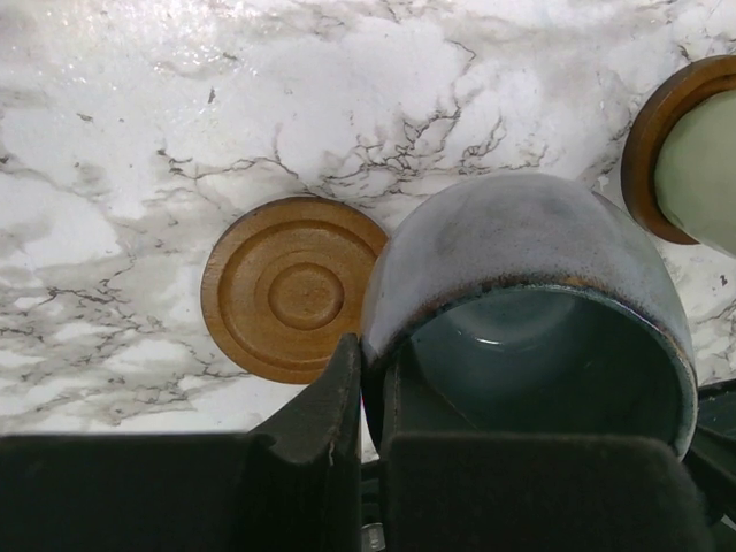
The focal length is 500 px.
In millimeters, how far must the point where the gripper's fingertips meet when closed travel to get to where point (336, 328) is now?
138

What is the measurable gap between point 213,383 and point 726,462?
0.253 metres

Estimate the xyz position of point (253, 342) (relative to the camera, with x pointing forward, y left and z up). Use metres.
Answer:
(0.278, 0.062, -0.036)

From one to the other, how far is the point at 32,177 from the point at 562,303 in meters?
0.237

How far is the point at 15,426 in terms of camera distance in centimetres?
28.9

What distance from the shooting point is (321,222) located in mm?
257

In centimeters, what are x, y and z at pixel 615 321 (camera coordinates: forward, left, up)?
(14.7, -7.6, -1.4)

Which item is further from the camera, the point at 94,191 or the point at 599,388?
the point at 94,191

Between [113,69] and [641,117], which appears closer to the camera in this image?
[113,69]

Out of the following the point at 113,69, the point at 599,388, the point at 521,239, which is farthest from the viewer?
the point at 113,69

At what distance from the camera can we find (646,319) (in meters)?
0.099

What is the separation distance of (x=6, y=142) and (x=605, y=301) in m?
0.255

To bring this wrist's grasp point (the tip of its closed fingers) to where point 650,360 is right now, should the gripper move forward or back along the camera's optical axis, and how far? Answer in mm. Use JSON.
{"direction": "back", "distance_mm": 22}

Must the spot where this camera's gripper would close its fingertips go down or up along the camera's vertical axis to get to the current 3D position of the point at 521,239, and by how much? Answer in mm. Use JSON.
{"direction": "up", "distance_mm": 29}

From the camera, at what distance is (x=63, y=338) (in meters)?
0.273

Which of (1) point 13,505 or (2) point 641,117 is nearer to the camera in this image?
(1) point 13,505

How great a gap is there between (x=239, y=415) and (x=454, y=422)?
0.252m

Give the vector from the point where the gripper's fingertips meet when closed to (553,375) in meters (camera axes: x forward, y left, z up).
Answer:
(0.015, -0.058, -0.013)

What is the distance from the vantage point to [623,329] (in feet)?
0.469

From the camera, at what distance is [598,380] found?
5.89 inches

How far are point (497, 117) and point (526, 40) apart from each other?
3.9cm

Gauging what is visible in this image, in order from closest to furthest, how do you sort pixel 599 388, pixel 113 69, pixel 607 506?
pixel 607 506, pixel 599 388, pixel 113 69

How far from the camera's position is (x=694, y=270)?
320 mm

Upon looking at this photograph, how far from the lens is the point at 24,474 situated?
35mm

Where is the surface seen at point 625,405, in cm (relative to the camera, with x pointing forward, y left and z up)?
(13.7, -7.4, -3.7)

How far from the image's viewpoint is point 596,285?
101mm

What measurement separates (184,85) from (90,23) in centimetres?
4.1
